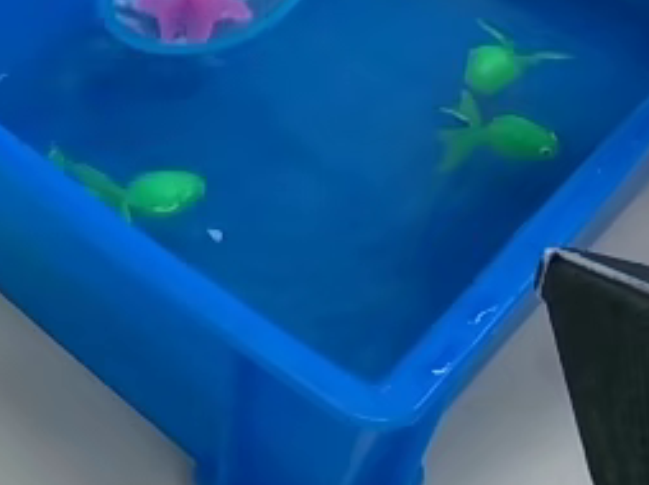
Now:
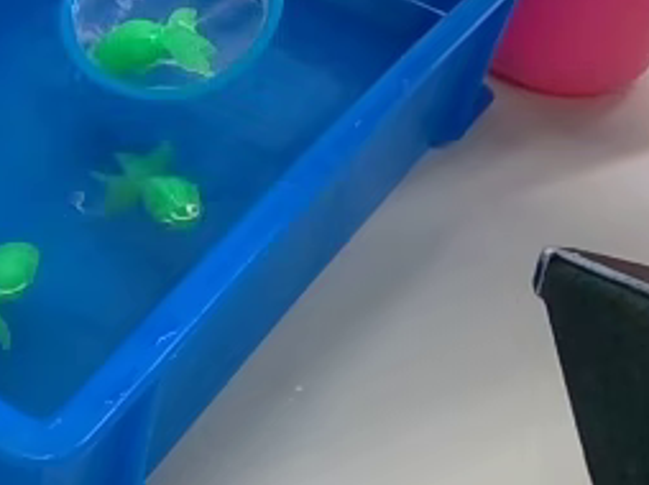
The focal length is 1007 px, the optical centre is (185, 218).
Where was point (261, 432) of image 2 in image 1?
[523, 414]
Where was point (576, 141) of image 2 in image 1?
out of view
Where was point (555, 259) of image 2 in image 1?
on the gripper
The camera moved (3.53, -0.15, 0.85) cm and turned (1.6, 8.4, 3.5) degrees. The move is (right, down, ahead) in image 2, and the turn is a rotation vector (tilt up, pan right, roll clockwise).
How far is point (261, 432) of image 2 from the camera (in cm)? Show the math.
Same point in image 1: (523, 414)
Lens distortion: small
With the camera's turn undone = (523, 414) rotated by (-1.6, -8.4, -3.5) degrees = (378, 419)
Disparity in x = 378 - 261 = 117 px
Pixels from centre = 378 - 185 = 193 px
Depth = (focal length * move right - pixels from centre * move ahead) / disparity = (1007 * 3.53 - 193 * 0.85) / 117 = (3554.71 - 164.05) / 117 = 3390.66 / 117 = 29.0 cm
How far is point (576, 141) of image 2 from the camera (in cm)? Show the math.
Same point in image 1: out of view, so can't triangulate
Depth by eye ~ 40.5 cm
